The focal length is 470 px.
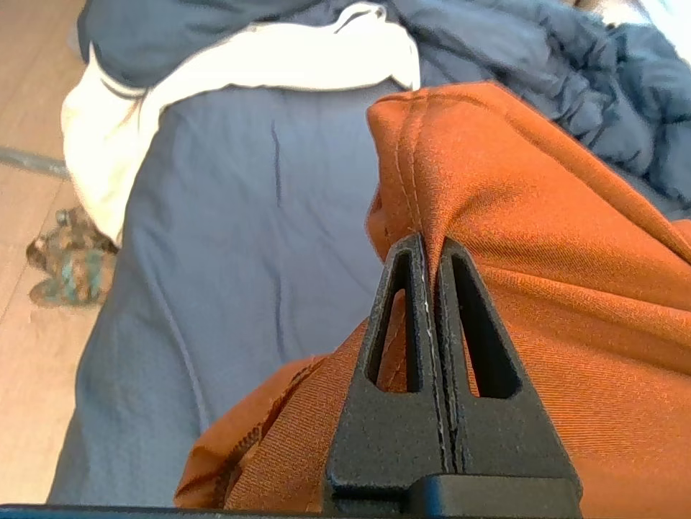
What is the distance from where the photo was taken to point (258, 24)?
81.4cm

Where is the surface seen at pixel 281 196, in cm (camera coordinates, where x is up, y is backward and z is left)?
(9.3, -70.4, 9.4)

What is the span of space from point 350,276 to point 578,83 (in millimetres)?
777

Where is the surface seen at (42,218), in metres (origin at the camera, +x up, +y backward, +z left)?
(0.115, -1.366, 0.839)

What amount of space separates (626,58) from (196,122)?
3.333ft

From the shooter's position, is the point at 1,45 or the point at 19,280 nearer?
the point at 19,280

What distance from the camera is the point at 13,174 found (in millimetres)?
1426

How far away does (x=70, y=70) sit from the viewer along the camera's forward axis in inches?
69.56

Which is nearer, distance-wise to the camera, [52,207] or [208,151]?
[208,151]

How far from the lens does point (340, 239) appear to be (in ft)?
2.354

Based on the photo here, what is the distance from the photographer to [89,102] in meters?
0.838

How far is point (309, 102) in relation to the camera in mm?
834

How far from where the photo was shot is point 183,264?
0.585 metres

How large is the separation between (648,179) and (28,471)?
1527 millimetres

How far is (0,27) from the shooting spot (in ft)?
5.867

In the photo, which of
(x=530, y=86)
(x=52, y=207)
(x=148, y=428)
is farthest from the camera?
(x=52, y=207)

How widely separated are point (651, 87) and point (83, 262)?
4.791 ft
